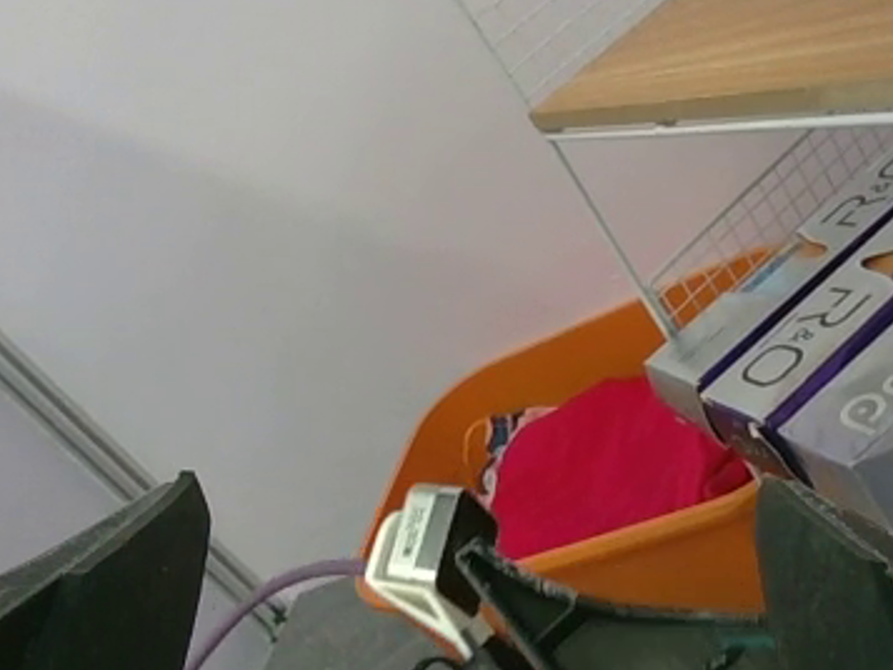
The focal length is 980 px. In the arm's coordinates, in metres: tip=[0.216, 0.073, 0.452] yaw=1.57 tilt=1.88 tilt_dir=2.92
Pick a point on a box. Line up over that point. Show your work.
Box: pixel (741, 316)
Where the gripper would land: (580, 624)
Error right in the image: about 0.041 m
Error up in the image: about 0.289 m
Image right, in the arm's axes = (cos(yaw), sin(yaw)) = (cos(1.57), sin(1.57)) = (0.001, 1.000)
Image up, in the arm's axes = (-sin(yaw), cos(yaw)) = (-1.000, 0.001)
Move = error right * image right + error up * image up = 0.041 * (0.001, 1.000) + 0.289 * (-1.000, 0.001) = (-0.289, 0.041) m
New position = tip + move = (0.216, 0.073) + (-0.289, 0.041) = (-0.073, 0.114) m
Distance to move = sqrt((-0.289)^2 + 0.041^2) = 0.292 m
Lined up before the move (within 0.02 m)? 0.292 >= 0.02, so no
